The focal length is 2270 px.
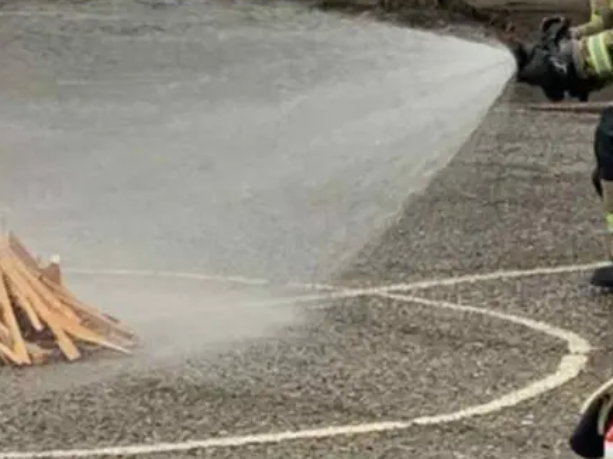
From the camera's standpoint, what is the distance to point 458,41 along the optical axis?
9990 millimetres

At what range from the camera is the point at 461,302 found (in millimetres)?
8439

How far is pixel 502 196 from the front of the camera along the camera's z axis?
10902mm

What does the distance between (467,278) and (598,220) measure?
1.46 metres

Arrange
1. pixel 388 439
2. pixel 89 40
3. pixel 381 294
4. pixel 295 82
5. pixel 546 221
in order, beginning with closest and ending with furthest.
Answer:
pixel 388 439 < pixel 381 294 < pixel 546 221 < pixel 295 82 < pixel 89 40

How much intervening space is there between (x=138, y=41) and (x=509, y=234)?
7.52 meters

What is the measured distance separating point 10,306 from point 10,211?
8.16 feet

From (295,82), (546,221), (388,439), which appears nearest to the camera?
(388,439)

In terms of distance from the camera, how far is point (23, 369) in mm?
7329

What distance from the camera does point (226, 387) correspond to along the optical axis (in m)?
7.08

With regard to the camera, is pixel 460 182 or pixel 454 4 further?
pixel 454 4

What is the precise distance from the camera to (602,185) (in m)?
8.67

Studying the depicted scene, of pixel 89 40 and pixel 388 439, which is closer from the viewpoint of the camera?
pixel 388 439

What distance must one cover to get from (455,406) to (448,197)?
13.6 feet

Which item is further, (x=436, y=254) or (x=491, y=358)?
(x=436, y=254)

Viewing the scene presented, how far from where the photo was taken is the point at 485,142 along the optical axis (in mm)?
12765

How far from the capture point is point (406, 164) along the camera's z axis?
377 inches

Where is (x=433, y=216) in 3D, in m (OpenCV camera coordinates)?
(0.58, -0.06, 10.39)

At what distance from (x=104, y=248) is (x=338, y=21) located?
26.3ft

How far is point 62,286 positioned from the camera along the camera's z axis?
788cm

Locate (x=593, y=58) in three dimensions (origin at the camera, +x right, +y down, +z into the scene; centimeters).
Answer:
(105, -63, 833)

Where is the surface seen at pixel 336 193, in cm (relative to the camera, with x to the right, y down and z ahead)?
(13, -16, 991)

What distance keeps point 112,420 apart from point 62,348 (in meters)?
0.87
